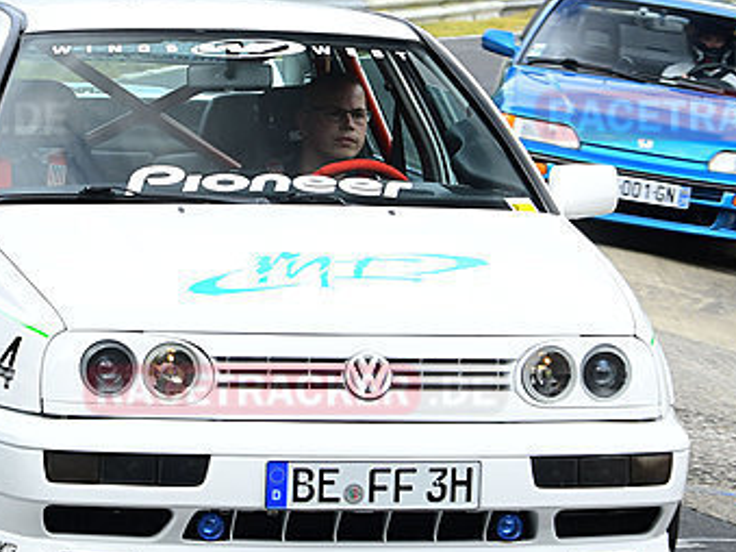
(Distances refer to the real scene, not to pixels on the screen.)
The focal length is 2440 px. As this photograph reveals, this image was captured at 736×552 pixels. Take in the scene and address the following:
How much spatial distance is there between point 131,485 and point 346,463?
18.6 inches

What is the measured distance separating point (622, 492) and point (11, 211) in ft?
5.54

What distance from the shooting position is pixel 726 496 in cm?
807

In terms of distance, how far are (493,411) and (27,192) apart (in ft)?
4.85

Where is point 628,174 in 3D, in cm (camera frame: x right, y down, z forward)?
(153, -59, 1436)

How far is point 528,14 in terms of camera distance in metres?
36.2

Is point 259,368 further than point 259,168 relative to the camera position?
No

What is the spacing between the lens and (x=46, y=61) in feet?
22.7

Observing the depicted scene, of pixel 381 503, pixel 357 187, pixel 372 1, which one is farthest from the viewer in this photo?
pixel 372 1

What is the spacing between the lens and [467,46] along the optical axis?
92.8 feet

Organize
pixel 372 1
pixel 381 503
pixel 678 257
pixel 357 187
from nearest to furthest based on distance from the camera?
pixel 381 503 → pixel 357 187 → pixel 678 257 → pixel 372 1

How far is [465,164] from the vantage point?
6925mm

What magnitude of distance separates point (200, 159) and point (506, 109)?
8.37 meters

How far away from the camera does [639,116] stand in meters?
14.5

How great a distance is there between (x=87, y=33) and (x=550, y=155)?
7971 millimetres

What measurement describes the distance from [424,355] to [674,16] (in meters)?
10.4

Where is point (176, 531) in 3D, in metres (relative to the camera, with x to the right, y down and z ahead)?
(-0.42, 0.56, 5.42)

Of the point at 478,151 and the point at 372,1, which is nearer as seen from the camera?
the point at 478,151

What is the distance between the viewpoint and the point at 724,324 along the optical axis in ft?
42.2

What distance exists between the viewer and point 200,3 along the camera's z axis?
7133 millimetres

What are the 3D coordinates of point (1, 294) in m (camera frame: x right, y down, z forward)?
(-0.85, 0.04, 5.62)

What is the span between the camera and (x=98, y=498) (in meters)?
5.36
